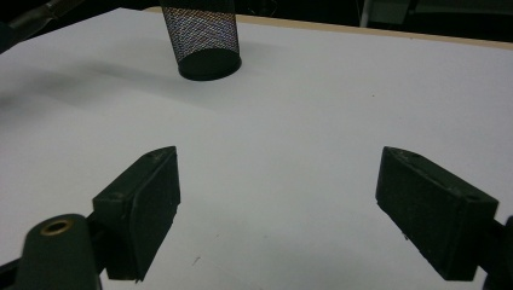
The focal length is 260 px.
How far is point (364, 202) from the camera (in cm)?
17.9
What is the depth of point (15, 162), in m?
0.234
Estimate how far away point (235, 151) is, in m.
0.225
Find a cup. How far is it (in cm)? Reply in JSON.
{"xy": [200, 19], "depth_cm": 27.2}
